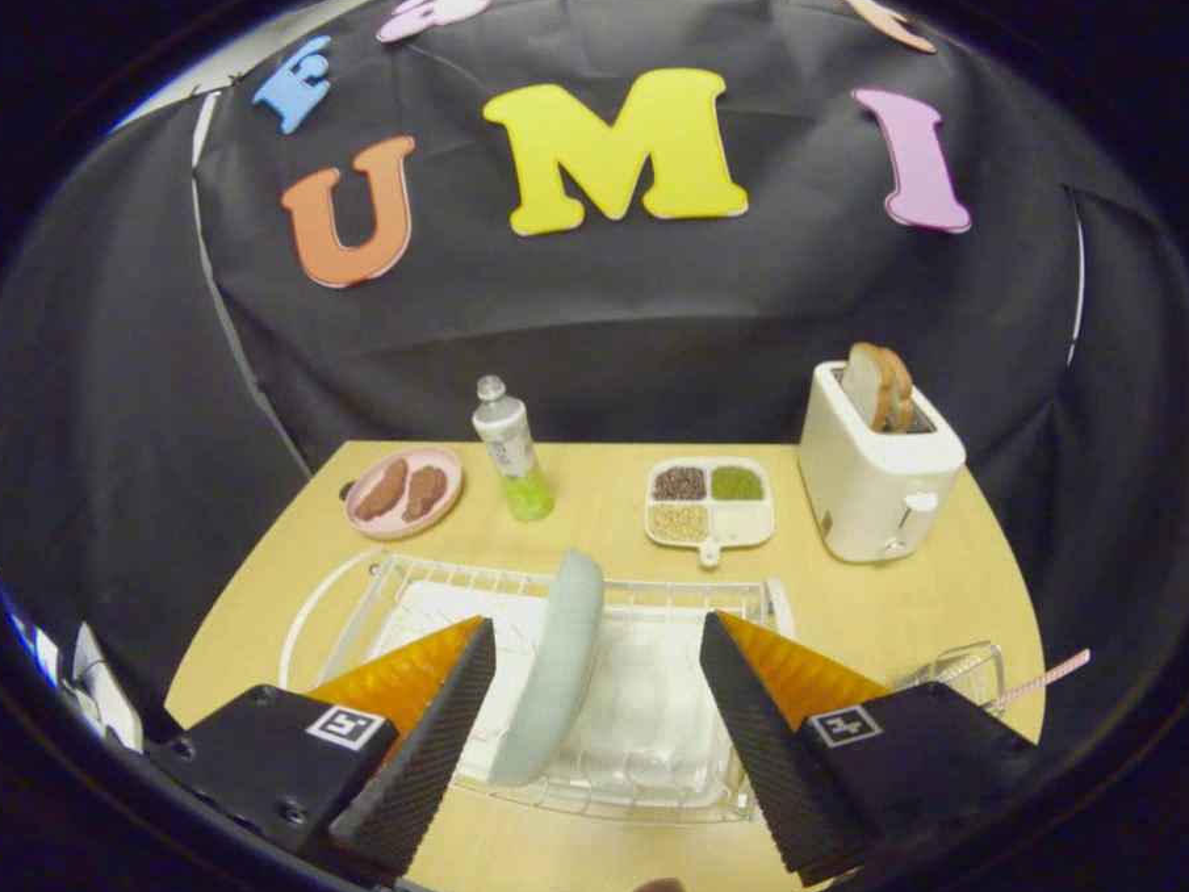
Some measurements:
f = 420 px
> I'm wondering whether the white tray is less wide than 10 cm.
No
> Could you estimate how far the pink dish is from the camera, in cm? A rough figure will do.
Around 63 cm
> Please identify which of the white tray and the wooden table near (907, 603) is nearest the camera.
The wooden table
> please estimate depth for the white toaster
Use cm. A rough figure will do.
Around 35 cm
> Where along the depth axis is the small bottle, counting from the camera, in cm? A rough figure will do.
Around 49 cm
